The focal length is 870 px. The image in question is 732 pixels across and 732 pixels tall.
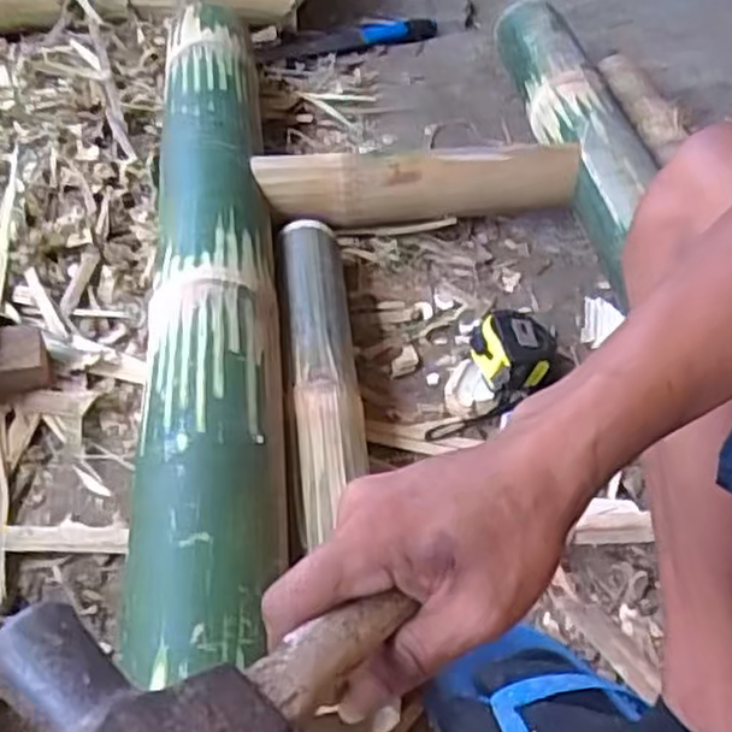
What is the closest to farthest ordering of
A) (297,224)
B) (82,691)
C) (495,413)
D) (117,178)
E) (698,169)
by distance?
(82,691) → (698,169) → (495,413) → (297,224) → (117,178)

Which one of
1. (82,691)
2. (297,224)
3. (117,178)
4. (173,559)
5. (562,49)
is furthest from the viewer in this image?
(562,49)

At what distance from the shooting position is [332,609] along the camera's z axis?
12.45 inches

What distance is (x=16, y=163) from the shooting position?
3.300 ft

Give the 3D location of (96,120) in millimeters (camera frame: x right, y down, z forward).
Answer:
(-321, -293, 1046)

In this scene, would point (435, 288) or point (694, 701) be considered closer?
point (694, 701)

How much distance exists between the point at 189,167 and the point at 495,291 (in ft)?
1.11

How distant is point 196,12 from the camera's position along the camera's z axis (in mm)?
1068

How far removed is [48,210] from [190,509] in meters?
0.50

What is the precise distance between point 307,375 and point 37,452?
0.25m

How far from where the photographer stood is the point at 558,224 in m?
0.99

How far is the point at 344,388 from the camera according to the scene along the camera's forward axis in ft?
2.42

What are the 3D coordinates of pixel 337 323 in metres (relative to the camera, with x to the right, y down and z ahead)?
(-0.025, -0.040, 0.799)

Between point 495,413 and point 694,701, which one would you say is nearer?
point 694,701

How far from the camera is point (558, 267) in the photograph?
96.4 cm

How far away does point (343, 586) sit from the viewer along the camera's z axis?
0.32 m

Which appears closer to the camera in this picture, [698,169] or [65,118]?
[698,169]

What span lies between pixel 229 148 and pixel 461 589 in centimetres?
67.7

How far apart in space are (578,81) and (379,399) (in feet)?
1.62

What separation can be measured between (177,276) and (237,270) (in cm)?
5.1

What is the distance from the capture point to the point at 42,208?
37.94 inches

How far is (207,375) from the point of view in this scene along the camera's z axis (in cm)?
68.0

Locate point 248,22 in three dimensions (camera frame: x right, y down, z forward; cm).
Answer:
(-16.2, -47.2, 117.6)
